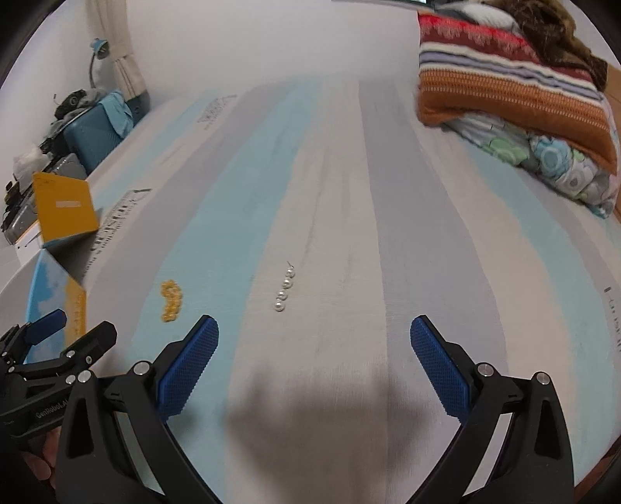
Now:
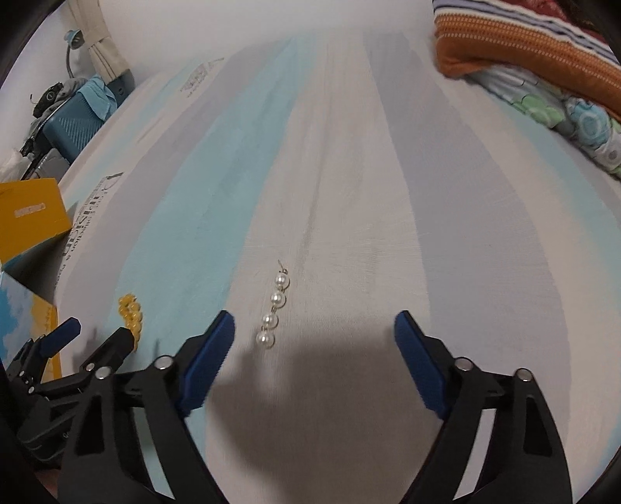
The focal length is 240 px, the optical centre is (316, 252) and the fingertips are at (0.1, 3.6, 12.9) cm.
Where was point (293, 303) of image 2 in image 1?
[297, 292]
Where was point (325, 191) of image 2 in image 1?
[321, 220]
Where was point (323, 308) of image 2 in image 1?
[320, 299]
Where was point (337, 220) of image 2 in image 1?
[329, 240]
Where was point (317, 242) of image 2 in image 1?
[315, 254]
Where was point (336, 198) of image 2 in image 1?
[329, 225]
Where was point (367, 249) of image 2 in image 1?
[349, 260]
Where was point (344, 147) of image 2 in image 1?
[336, 188]
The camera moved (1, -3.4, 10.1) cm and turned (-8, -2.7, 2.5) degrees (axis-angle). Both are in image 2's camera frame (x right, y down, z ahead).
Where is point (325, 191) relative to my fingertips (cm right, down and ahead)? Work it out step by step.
Same point in image 1: (321, 220)
Lens distortion: small
Without the rotation = (321, 220) rotated by (8, 2.7, -2.5) degrees = (330, 184)
Shift in y = 184 − 191 = -7 px, too small to triangulate
Depth by eye ≈ 22.3 cm
Right of the camera = (x − centre x) × depth ÷ focal length = (325 − 316) × 22.3 ÷ 240 = 0.8 cm
Down from the camera = (y − centre y) × depth ÷ focal length = (191 − 252) × 22.3 ÷ 240 = -5.7 cm
From the fingertips = (right, down, depth) − fingertips = (0.8, -5.7, 22.3) − (0.1, 3.6, 12.9) = (0.7, -9.3, 9.4) cm
Would the fingertips close on that exact spot? no
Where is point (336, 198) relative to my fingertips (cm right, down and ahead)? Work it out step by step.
Same point in image 1: (329, 225)
Lens distortion: small
Without the rotation = (329, 225) rotated by (8, 2.7, -2.5) degrees = (339, 189)
Shift in y = 189 − 198 = -9 px, too small to triangulate
Depth by eye ≈ 21.7 cm
Right of the camera = (x − centre x) × depth ÷ focal length = (336 − 316) × 21.7 ÷ 240 = 1.8 cm
Down from the camera = (y − centre y) × depth ÷ focal length = (198 − 252) × 21.7 ÷ 240 = -4.9 cm
From the fingertips = (right, down, depth) − fingertips = (1.8, -4.9, 21.7) − (0.1, 3.6, 12.9) = (1.7, -8.5, 8.8) cm
Would the fingertips close on that exact spot? no
